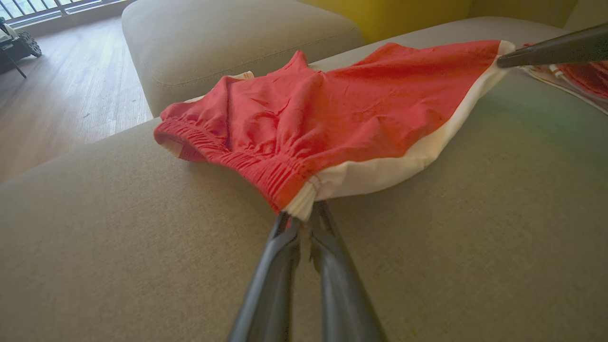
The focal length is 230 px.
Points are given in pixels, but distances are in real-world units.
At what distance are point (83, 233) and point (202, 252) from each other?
0.360ft

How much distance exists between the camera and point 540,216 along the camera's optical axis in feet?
0.528

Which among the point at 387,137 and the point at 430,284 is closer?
the point at 430,284

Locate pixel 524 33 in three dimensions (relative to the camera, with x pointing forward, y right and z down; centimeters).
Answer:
(40.4, 40.9, -27.6)

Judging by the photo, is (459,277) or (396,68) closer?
(459,277)

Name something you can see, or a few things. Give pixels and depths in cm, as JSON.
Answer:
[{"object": "yellow cushion", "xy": [403, 14], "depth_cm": 58.1}]

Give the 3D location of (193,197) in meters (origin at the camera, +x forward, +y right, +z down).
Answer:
(0.190, -0.091, 0.013)

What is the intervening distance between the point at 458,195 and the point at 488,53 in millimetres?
152

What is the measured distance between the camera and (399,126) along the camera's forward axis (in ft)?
0.630

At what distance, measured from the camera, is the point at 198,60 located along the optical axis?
479 millimetres

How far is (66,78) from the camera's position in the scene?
1426 mm

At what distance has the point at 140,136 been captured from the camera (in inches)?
10.72

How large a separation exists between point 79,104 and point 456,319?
66.87 inches

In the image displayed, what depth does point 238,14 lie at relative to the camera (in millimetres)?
670

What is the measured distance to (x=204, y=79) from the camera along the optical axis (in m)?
0.469

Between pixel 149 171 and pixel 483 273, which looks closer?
pixel 483 273

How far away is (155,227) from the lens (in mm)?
175

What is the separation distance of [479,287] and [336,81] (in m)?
0.228
